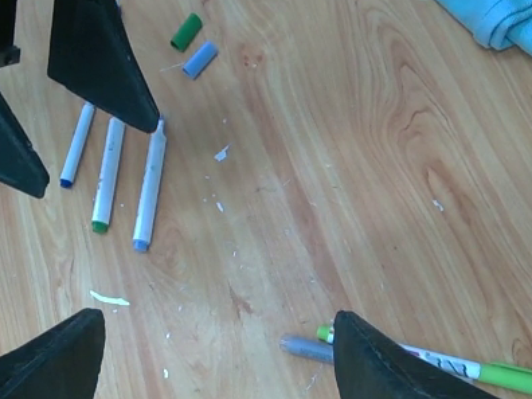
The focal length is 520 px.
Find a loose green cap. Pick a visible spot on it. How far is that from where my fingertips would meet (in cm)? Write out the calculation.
Where the fingertips would meet: at (216, 324), depth ≈ 14.9 cm
Loose green cap: at (186, 31), depth ≈ 42.4 cm
Forward = object depth − fingertip depth = 42.4 − 14.9 = 27.5 cm
Right of the fingertips ≈ -3.7 cm
Down from the fingertips ≈ -20.2 cm
Distance = √(forward² + right² + down²) = √(27.5² + (-3.7)² + (-20.2)²) = 34.3 cm
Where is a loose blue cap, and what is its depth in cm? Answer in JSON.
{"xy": [200, 61], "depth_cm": 41.5}
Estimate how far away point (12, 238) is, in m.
0.422
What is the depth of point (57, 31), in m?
0.290
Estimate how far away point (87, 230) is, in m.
0.408
